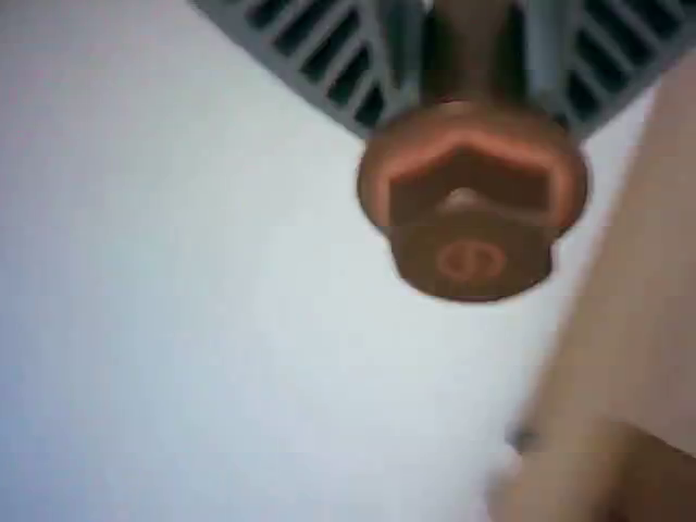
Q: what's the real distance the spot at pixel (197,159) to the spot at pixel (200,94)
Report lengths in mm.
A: Roughly 32 millimetres.
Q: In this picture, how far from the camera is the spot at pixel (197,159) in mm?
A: Roughly 253 millimetres.
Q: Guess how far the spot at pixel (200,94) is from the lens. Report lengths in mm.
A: Roughly 246 millimetres.
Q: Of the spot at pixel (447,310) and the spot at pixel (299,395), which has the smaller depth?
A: The spot at pixel (447,310).
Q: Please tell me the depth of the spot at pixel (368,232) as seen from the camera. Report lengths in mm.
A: Roughly 237 millimetres.
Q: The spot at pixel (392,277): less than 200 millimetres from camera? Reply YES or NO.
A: NO.
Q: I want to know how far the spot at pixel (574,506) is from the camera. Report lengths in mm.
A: Roughly 242 millimetres.
